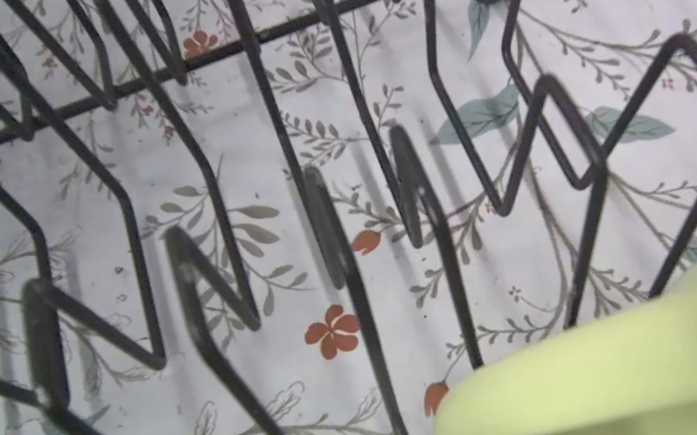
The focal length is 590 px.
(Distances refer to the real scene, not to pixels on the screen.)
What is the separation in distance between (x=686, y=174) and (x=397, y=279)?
0.107 meters

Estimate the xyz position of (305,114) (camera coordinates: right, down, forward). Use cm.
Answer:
(-1.4, -3.4, 23.0)

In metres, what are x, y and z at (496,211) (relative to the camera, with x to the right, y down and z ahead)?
(0.052, -0.001, 0.199)

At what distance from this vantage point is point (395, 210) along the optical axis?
205 mm

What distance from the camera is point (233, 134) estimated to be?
0.231 meters

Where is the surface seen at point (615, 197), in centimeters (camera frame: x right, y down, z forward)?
(9.3, -0.6, 19.4)

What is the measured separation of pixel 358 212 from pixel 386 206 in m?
0.010

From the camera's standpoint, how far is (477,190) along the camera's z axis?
20.4 cm

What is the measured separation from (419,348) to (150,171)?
11.6 cm

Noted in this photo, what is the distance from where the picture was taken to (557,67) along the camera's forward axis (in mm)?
224

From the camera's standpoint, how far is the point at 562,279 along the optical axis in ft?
0.601

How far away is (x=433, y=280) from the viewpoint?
7.49 inches

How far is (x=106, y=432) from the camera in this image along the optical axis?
0.185 meters

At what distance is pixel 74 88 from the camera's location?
0.826 feet

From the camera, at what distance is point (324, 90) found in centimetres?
23.4

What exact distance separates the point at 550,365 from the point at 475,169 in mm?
128

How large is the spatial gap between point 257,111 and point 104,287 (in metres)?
0.080
